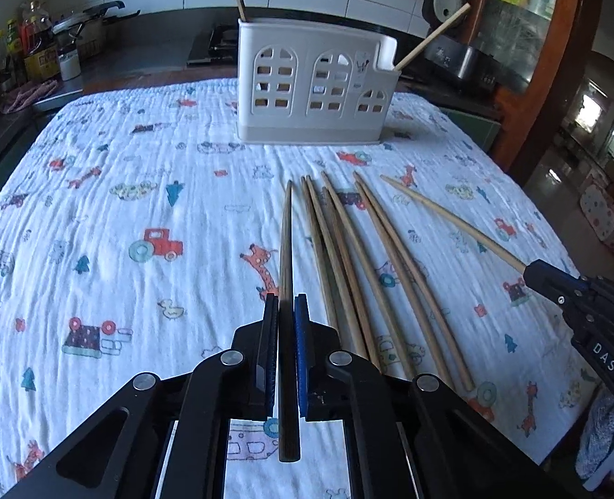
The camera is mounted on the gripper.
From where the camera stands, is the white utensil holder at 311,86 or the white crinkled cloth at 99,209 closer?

the white crinkled cloth

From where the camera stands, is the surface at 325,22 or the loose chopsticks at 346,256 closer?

the loose chopsticks at 346,256

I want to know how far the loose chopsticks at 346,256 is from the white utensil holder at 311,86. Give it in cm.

18.7 cm

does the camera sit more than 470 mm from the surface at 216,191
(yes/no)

no

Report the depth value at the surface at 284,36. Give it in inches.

8.5 in

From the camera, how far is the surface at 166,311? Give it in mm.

172 mm

